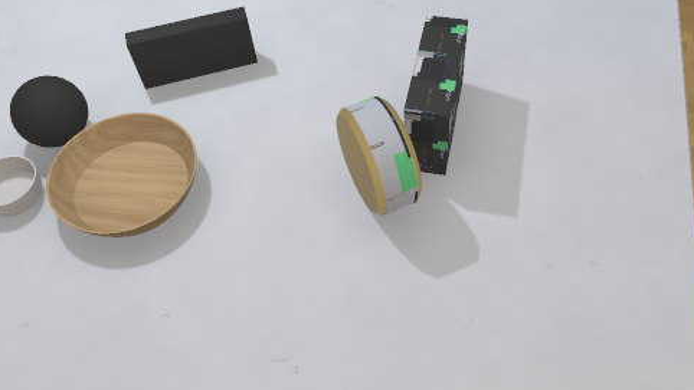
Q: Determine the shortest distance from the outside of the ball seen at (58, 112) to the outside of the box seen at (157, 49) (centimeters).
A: 4.9
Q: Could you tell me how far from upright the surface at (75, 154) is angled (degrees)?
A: 25
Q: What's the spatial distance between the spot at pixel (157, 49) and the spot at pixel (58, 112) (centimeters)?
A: 9.7
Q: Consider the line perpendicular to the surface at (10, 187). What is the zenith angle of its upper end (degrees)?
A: 0
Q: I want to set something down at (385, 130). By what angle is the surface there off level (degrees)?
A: 14
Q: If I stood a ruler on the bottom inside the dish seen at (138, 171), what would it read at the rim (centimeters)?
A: 2.3
